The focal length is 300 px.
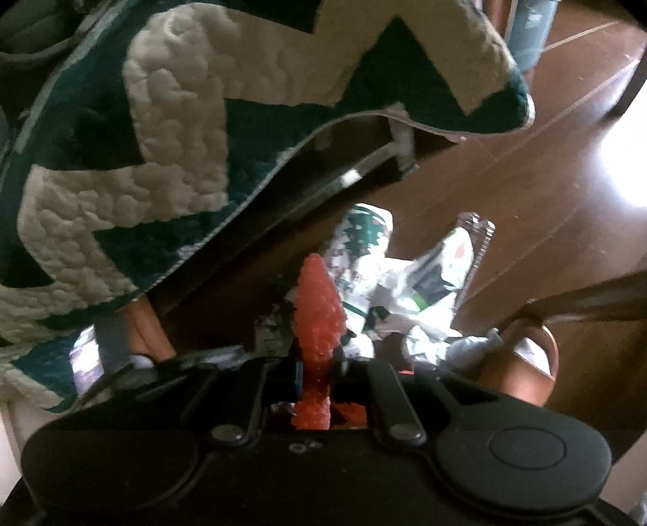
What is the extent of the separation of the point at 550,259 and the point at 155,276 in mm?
532

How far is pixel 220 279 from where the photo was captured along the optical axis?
0.512 m

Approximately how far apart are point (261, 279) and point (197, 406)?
1.411 feet

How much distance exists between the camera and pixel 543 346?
0.304m

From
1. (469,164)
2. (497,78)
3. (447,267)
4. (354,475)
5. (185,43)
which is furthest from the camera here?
(469,164)

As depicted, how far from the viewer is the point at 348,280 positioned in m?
0.381

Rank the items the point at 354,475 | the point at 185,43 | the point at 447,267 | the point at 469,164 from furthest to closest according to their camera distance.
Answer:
the point at 469,164 > the point at 447,267 > the point at 185,43 > the point at 354,475

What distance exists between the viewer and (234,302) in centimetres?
49.8

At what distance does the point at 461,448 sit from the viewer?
47 mm

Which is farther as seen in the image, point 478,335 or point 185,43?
point 478,335

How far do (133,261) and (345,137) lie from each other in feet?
0.957

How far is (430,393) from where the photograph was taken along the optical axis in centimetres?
7.1

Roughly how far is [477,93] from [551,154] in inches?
11.56

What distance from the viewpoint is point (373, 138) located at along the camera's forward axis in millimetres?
350

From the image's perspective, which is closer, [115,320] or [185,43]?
[185,43]

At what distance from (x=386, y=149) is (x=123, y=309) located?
17.34 inches

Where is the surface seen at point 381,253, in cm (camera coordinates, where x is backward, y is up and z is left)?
(-39.8, 2.9, -8.1)

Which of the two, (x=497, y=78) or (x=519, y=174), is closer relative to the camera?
(x=497, y=78)

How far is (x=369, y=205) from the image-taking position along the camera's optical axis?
16.36 inches

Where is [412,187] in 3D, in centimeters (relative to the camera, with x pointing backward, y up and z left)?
(-43.9, 13.6, -14.3)

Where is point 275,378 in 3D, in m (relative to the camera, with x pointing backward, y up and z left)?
(-0.088, -0.032, 0.014)

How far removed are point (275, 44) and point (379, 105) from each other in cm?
14.3

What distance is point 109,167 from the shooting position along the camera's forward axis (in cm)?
15.8
